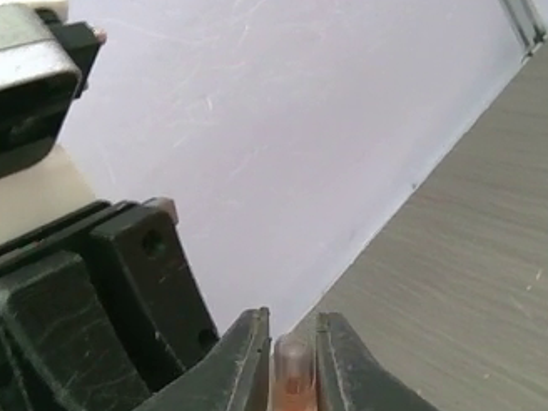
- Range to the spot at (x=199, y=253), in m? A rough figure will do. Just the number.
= 0.81
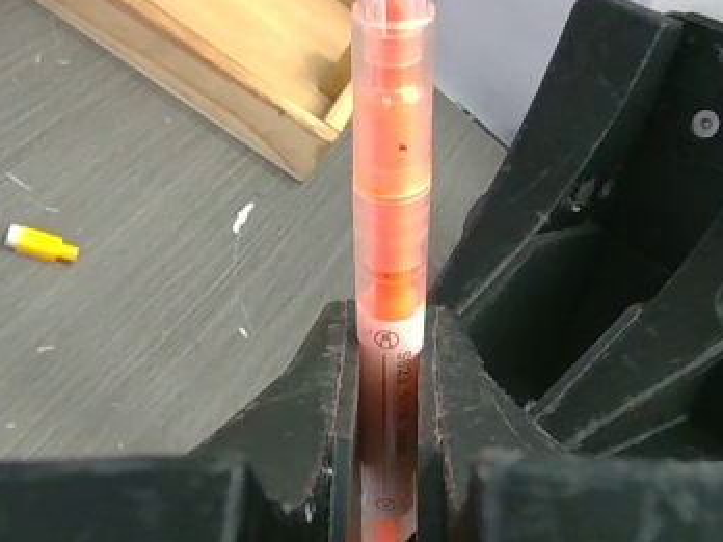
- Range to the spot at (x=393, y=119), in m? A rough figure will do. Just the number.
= 0.09
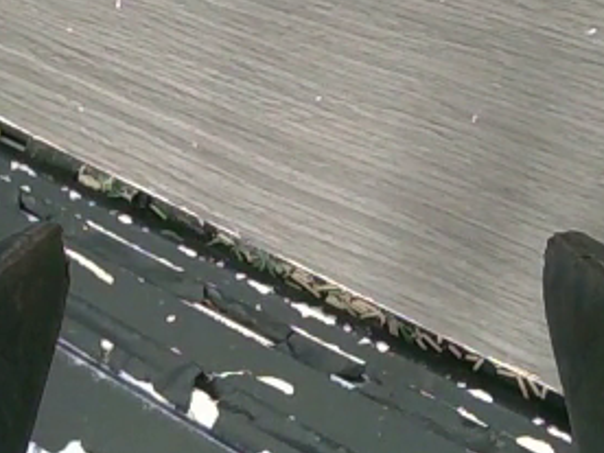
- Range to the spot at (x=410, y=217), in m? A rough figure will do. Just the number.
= 0.28
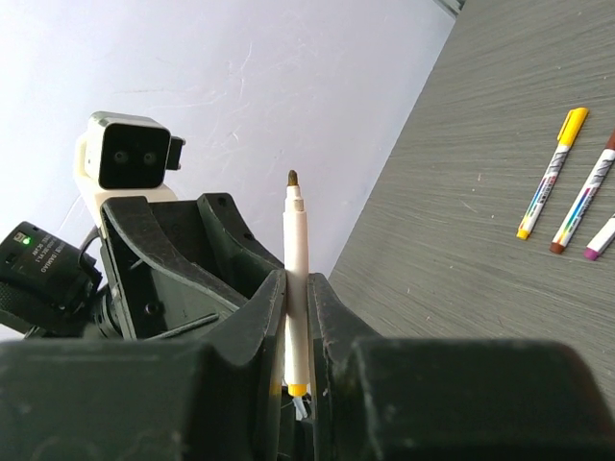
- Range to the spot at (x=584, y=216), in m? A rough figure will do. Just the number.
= 0.33
